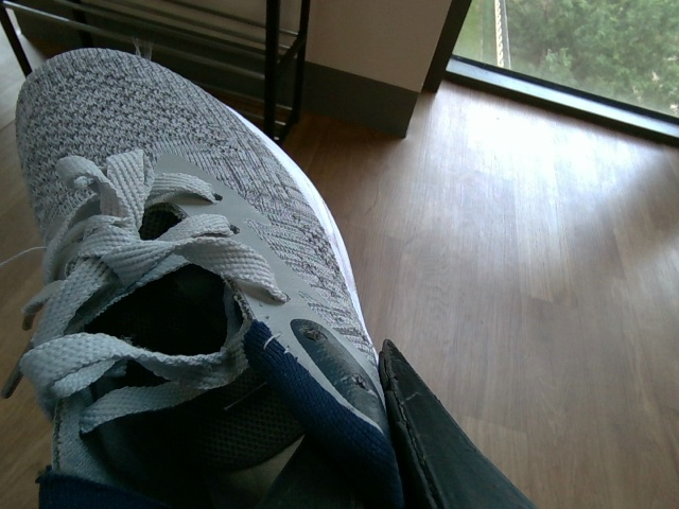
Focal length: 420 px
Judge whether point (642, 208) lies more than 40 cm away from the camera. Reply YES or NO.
YES.

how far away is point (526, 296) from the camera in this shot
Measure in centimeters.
76.0 cm.

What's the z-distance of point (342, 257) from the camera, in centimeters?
14.1 cm.

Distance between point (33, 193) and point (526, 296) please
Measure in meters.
0.763 m.

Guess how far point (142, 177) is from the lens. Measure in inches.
4.5 in.

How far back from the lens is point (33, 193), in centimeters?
14.5 cm.

